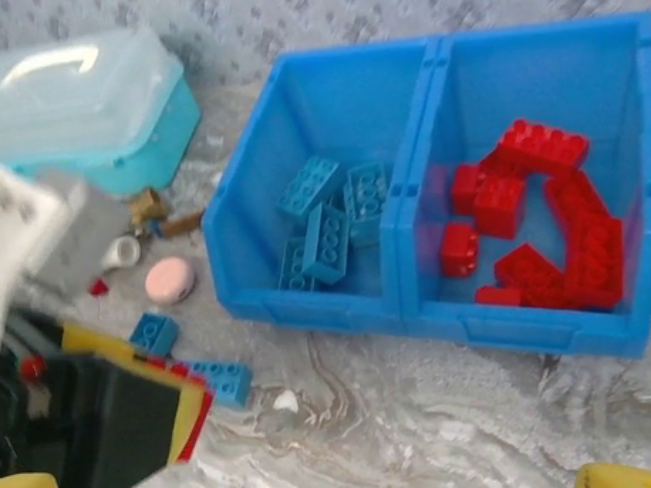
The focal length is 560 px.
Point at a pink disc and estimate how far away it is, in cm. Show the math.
Position in the image: (171, 278)
Edges: (145, 280), (194, 280)
Size in the image = 194 - 145 = 49 px
Physical size ≈ 5.0 cm
Distance = focal length * physical size / size in the image = 560 * 5.0 / 49 = 57.1 cm
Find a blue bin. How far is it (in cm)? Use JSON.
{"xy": [347, 105], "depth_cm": 53.2}
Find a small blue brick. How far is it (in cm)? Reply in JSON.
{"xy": [329, 224], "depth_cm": 48.3}
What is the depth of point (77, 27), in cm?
72.5
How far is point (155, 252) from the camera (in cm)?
58.6
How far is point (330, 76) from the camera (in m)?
0.507
